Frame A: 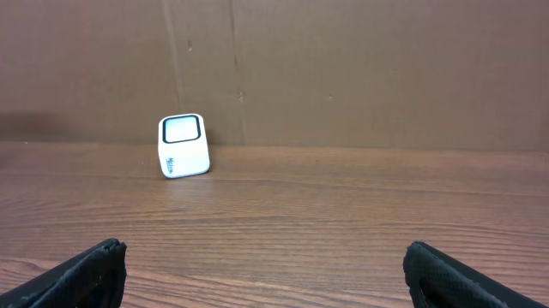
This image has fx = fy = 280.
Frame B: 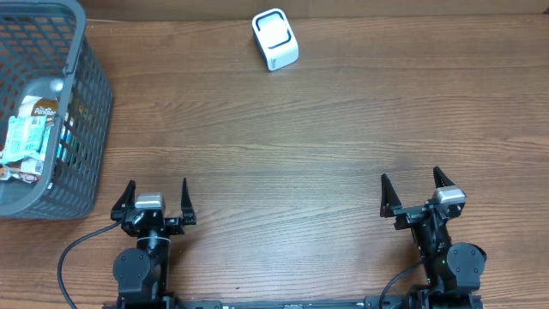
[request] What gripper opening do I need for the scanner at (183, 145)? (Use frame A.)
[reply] 9.1 cm
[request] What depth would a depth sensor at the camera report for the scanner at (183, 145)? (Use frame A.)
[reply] 52.0 cm
